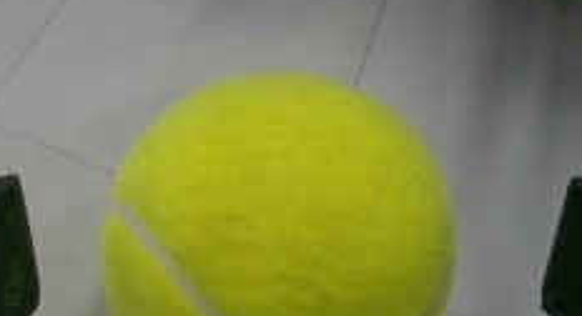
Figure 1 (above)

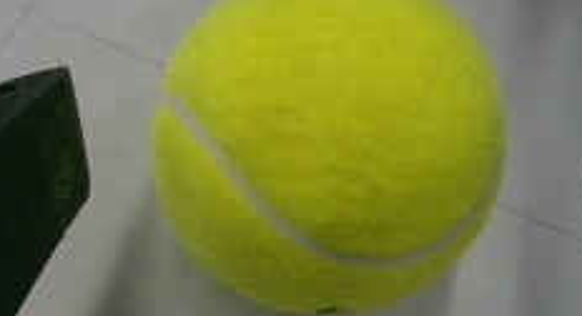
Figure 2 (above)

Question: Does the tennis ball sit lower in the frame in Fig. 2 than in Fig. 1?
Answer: No

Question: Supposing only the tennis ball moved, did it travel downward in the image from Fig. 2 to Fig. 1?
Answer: Yes

